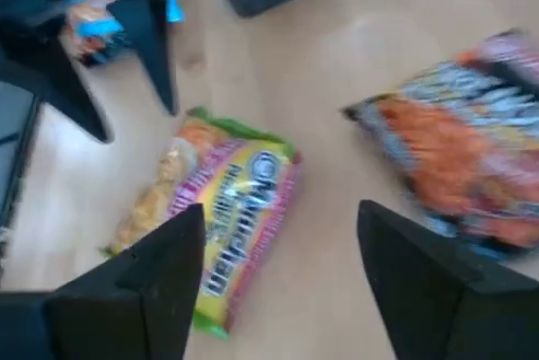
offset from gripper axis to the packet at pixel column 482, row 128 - 10.7 centimetres to the right, 1.0 centimetres up
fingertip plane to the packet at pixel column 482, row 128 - 7.4 centimetres
